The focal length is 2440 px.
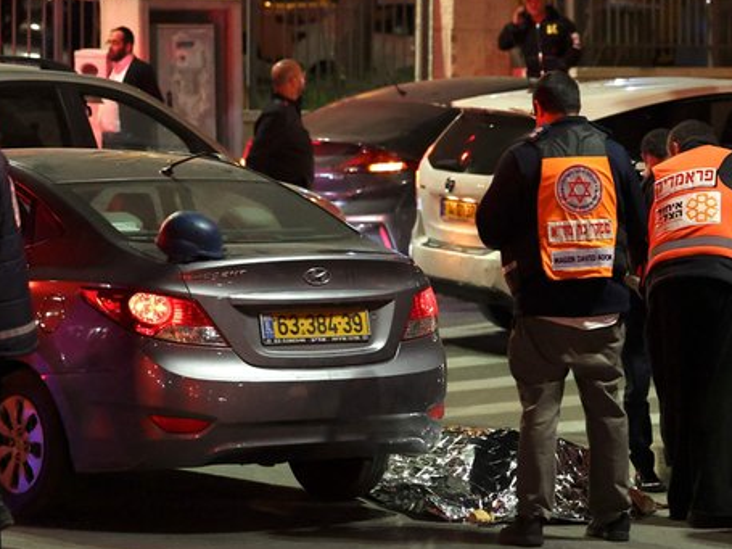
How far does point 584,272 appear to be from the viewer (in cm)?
892

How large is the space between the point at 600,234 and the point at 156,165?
2.26m

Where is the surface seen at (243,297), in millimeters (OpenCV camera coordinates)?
(-454, 84, 9094)

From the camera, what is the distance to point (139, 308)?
9049 millimetres

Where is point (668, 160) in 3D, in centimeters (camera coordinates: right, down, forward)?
(118, -44, 946)

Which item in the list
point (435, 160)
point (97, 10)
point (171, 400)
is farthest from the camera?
point (97, 10)

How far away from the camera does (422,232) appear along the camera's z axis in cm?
1506

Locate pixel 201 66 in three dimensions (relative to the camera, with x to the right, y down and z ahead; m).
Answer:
(-1.37, -1.73, 20.39)

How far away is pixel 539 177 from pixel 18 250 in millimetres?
1948

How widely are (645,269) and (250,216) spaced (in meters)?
1.67

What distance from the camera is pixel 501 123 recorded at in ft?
47.6

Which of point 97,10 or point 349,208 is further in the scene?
point 97,10

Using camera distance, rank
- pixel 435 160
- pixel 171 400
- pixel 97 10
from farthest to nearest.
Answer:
pixel 97 10 → pixel 435 160 → pixel 171 400

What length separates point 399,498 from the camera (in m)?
9.91

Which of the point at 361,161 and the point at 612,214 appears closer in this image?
the point at 612,214

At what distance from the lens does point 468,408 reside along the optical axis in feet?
41.9

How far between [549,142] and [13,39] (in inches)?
446

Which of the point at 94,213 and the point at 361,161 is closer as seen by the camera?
the point at 94,213

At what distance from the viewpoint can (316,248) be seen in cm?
953

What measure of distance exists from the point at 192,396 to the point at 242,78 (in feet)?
39.6

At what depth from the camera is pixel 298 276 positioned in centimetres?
924

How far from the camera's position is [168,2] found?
20.0 meters

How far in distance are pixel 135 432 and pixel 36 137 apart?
141 inches
